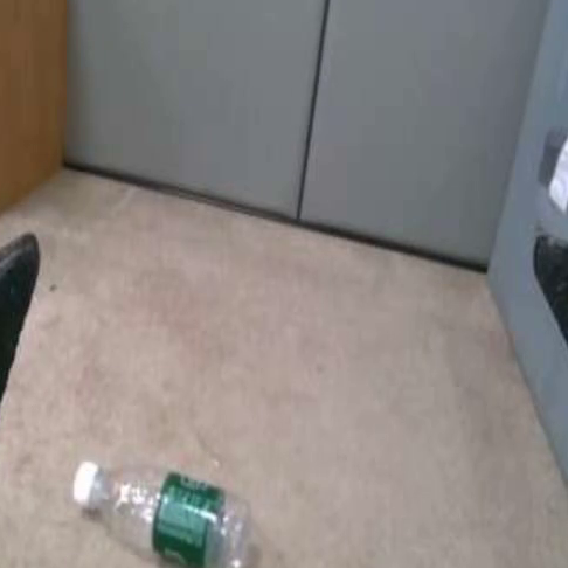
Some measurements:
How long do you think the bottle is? 18.1 centimeters.
